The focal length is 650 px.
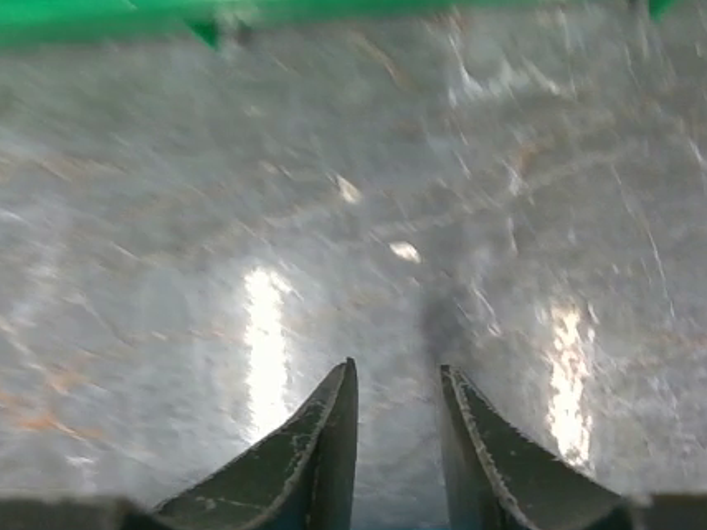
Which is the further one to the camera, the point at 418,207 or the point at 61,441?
the point at 61,441

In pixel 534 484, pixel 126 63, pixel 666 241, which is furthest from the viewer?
pixel 126 63

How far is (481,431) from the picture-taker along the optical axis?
0.10 m

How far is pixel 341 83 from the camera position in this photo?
0.20 m

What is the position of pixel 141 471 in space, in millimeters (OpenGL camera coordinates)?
(-70, -69, -217)

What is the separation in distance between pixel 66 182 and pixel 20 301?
0.139 feet

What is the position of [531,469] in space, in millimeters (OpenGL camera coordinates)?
(24, -28, -84)

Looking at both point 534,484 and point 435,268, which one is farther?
point 435,268

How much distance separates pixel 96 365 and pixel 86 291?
2.5 centimetres

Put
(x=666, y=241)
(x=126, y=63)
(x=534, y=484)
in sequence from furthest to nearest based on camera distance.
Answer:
(x=126, y=63), (x=666, y=241), (x=534, y=484)

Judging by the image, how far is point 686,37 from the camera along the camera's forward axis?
0.599 ft

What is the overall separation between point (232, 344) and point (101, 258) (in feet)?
0.17

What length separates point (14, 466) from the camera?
22.4 cm

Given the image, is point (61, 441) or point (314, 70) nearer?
point (314, 70)

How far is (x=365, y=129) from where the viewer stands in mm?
199

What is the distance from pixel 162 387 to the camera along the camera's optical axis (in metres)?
0.21

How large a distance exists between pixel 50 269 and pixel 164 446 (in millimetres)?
68

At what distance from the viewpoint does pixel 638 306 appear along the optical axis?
189mm

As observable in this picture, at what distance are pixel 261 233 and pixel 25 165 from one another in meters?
0.08

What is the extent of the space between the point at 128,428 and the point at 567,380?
0.14m

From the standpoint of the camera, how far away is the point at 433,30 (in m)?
0.19

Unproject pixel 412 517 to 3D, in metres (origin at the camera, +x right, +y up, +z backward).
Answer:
(0.019, -0.081, -0.204)

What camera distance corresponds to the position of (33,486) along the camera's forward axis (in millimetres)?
223
